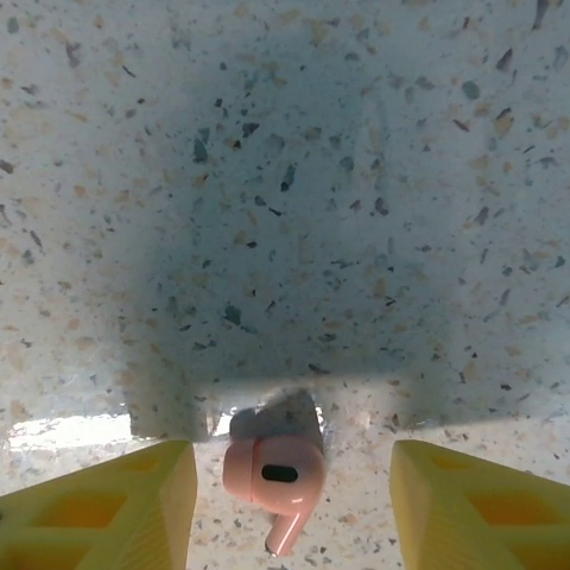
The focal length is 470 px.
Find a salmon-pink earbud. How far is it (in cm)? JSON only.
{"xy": [276, 474], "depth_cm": 8.9}
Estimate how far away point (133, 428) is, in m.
0.100
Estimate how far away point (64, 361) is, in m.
0.094
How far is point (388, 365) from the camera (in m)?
0.096
